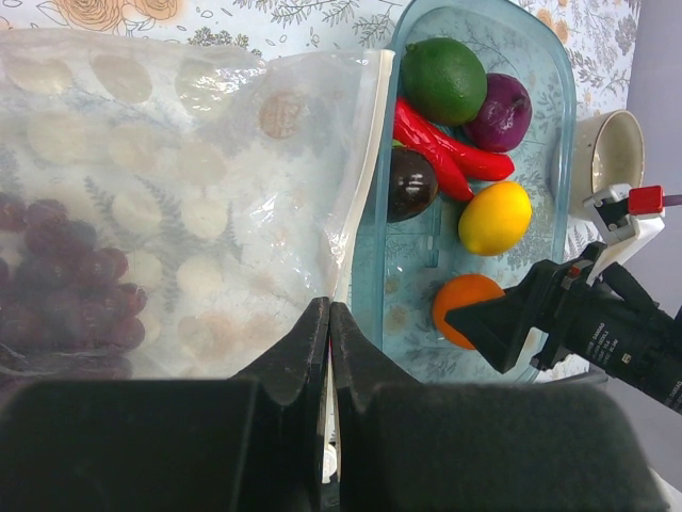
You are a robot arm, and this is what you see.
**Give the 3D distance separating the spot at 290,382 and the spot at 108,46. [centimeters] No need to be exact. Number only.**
27

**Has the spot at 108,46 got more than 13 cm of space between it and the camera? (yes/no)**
yes

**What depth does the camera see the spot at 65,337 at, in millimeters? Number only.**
256

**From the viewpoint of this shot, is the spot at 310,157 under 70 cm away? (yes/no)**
yes

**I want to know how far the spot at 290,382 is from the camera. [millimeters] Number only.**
78

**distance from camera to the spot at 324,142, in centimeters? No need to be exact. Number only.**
34

